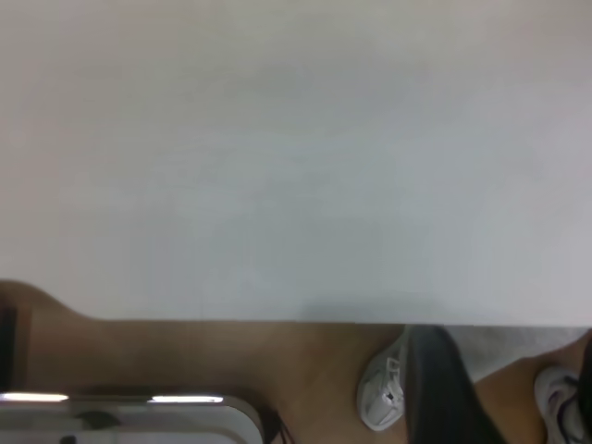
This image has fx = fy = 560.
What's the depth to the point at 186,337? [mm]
371 mm
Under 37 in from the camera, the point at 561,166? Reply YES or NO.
YES
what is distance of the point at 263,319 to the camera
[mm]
375 mm
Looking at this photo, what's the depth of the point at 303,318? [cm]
37.7 cm
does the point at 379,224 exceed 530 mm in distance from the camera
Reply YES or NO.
NO
